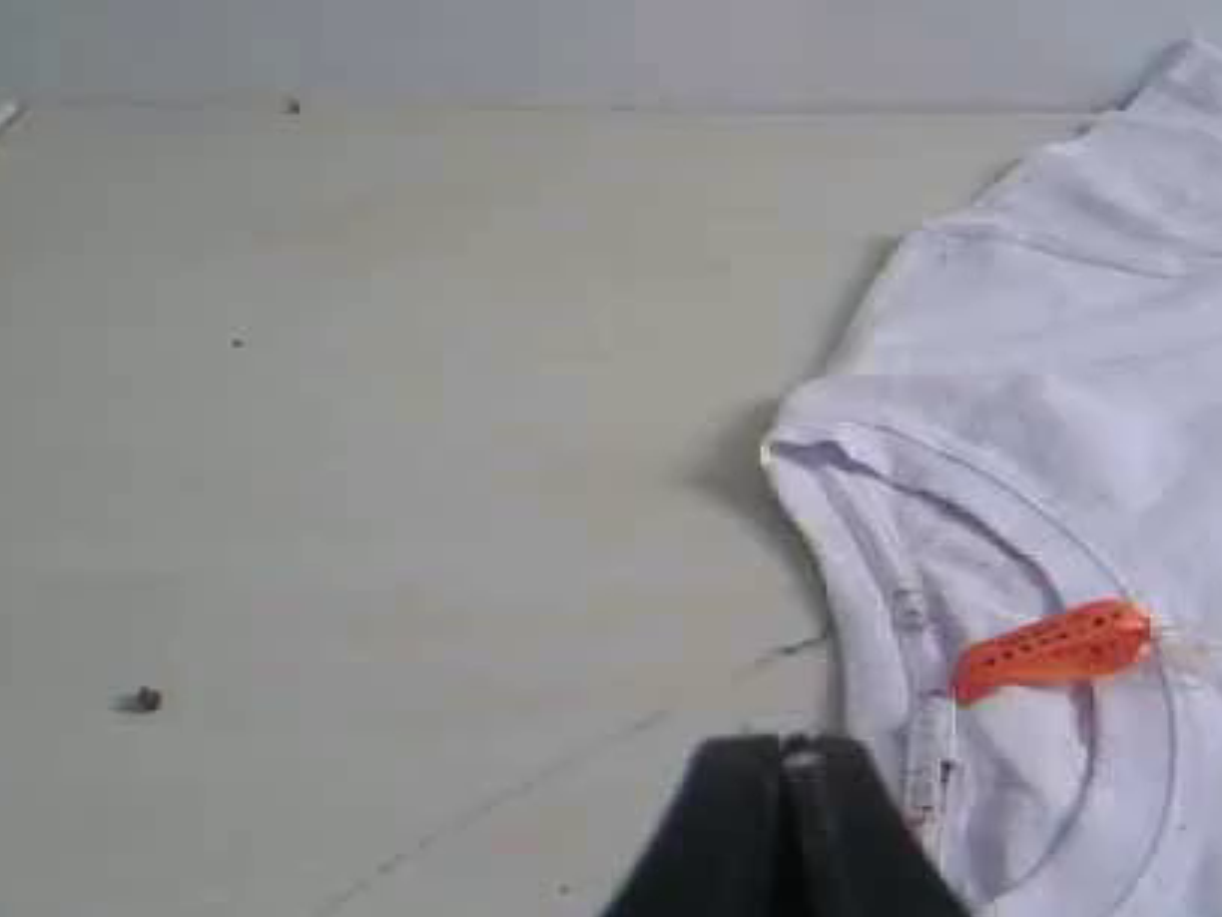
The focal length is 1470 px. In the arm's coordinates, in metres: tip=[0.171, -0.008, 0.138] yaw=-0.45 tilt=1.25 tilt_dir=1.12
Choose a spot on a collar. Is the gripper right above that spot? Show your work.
Collar: pixel (1121, 810)
Spot straight below the gripper: below the image
Offset right in the image ≈ 0.078 m
Offset up in the image ≈ 0.138 m
Image right, in the arm's axes = (cos(yaw), sin(yaw)) = (cos(-0.45), sin(-0.45)) = (0.900, -0.435)
Image up, in the arm's axes = (-sin(yaw), cos(yaw)) = (0.435, 0.900)
Move = offset right × image right + offset up × image up = 0.078 × (0.900, -0.435) + 0.138 × (0.435, 0.900) = (0.130, 0.090) m
Goal = tip + move = (0.171, -0.008) + (0.130, 0.090) = (0.301, 0.082) m
Distance to move = √(0.130² + 0.090²) = 0.158 m
Lined up (within 0.02 m)? 0.158 ≥ 0.02, so no
